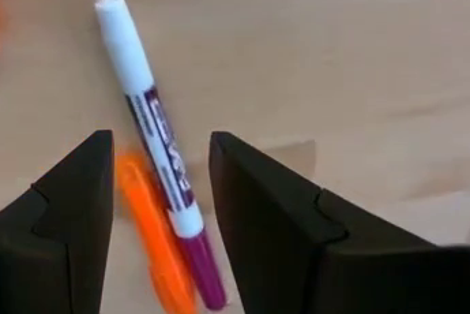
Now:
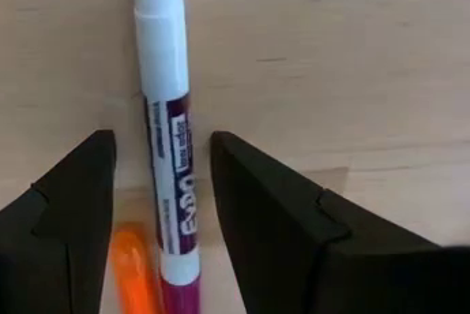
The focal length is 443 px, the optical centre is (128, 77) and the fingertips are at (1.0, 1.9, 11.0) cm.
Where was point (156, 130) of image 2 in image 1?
[142, 116]
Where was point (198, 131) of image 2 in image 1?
[186, 118]
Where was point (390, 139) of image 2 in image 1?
[339, 116]
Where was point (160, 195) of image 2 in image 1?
[158, 166]
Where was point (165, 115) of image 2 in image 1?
[145, 104]
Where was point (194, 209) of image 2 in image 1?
[184, 171]
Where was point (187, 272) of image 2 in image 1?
[191, 226]
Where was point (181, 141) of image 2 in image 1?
[161, 117]
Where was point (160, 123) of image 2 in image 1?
[143, 111]
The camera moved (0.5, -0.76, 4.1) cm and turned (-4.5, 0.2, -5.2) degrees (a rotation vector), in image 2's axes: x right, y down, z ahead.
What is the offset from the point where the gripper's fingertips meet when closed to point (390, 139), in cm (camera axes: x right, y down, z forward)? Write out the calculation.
In image 1: (339, 116)
Lens distortion: small
Corrected for the turn = (339, 116) rotated by (4.5, -0.2, 5.2) degrees = (333, 100)
Parallax in x = 333 - 390 = -57 px
Pixels from centre = 333 - 128 = 205 px
Depth = (focal length × move right - pixels from centre × move ahead) / parallax = (443 × 0.5 - 205 × 4.1) / (-57) = (221.5 - 840.5) / (-57) = -619 / (-57) = 10.9 cm
Right of the camera = (x - centre x) × depth / focal length = (390 - 128) × 10.9 / 443 = 6.4 cm
Down from the camera = (y - centre y) × depth / focal length = (139 - 77) × 10.9 / 443 = 1.5 cm
From the fingertips = (right, down, depth) - fingertips = (6.4, 1.5, 10.9) - (1.0, 1.9, 11.0) = (5.4, -0.4, -0.1) cm
Between the fingers? no
